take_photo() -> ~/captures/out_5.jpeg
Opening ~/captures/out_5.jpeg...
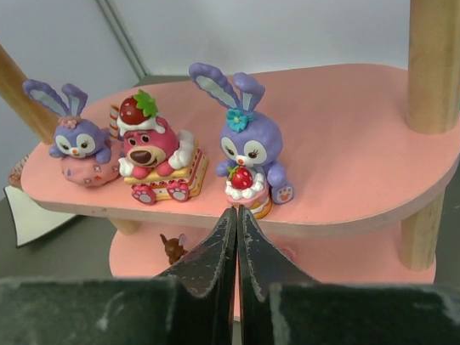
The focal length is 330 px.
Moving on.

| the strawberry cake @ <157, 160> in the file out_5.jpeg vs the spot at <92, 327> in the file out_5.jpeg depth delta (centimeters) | 18.4 |
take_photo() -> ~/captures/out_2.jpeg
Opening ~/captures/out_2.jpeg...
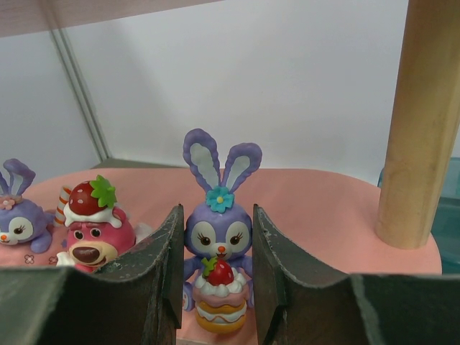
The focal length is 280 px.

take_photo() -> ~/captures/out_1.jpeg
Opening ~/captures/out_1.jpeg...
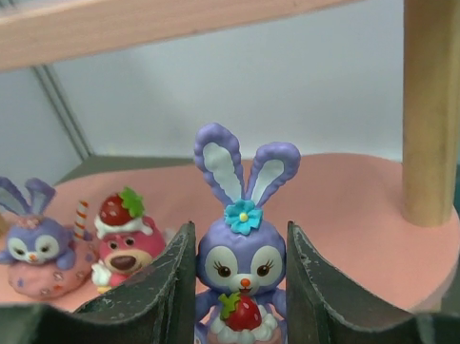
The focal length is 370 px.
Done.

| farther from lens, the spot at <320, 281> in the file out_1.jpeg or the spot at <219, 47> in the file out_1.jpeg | spot at <219, 47> in the file out_1.jpeg |
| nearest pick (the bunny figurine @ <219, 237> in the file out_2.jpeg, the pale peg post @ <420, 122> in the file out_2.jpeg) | bunny figurine |
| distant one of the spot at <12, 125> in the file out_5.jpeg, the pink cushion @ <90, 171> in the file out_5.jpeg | spot at <12, 125> in the file out_5.jpeg |
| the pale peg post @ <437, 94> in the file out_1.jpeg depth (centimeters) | 18.1 |
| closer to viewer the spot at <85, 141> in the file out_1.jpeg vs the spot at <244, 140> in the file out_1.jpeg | spot at <244, 140> in the file out_1.jpeg |
